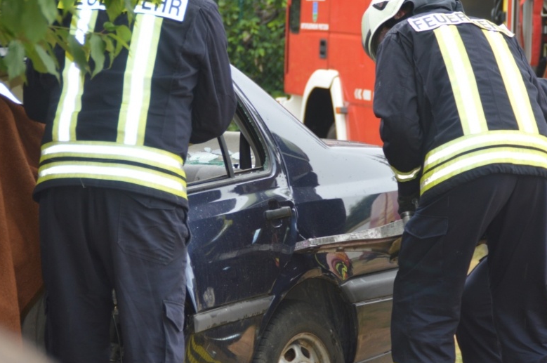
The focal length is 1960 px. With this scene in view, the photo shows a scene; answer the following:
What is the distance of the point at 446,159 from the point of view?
6.62 m

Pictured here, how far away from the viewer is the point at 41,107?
5.98 meters

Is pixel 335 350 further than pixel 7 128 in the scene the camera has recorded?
Yes

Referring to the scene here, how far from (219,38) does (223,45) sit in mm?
73

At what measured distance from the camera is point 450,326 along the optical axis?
6.82 meters

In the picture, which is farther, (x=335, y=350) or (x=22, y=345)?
(x=335, y=350)

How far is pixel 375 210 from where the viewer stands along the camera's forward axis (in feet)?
25.9

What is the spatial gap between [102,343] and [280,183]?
1585 millimetres

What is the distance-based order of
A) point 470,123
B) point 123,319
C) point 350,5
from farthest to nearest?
point 350,5, point 470,123, point 123,319

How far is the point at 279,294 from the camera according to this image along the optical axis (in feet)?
22.6

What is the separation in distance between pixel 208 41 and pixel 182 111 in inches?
9.1

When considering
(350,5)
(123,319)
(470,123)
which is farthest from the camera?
(350,5)

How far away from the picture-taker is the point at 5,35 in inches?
147

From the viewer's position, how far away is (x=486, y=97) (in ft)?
21.9

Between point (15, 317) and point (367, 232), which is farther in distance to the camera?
point (367, 232)

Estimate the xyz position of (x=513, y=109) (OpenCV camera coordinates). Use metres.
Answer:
(0.82, -0.24, 6.71)

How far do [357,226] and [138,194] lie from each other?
90.4 inches

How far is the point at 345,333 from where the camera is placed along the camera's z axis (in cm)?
777

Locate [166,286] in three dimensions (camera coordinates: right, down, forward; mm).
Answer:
(-303, 299, 5571)

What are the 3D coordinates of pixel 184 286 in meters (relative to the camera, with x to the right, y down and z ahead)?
(-0.26, 0.31, 5.75)

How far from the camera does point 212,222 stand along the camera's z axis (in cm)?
647

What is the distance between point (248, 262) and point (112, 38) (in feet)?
7.83

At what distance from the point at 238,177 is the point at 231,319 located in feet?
2.26
